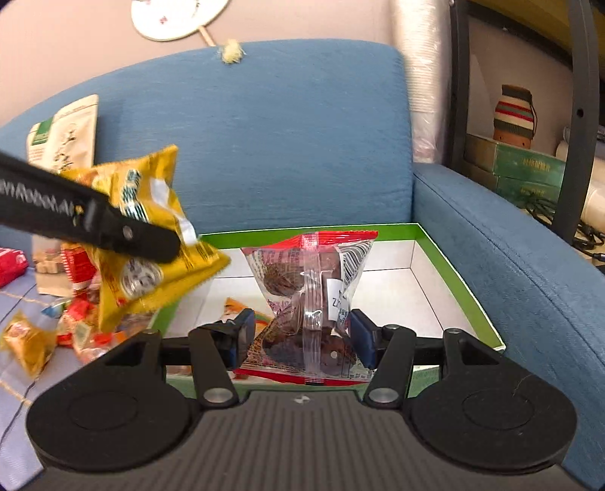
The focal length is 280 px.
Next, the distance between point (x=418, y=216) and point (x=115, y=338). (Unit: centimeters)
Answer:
36.2 cm
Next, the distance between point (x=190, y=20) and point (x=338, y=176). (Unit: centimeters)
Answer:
37.3 cm
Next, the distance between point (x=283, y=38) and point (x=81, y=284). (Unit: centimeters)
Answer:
47.6 cm
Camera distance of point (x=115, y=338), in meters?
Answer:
0.193 m
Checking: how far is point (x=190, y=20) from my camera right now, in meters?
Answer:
0.325 m
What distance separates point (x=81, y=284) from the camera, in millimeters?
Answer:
295 mm
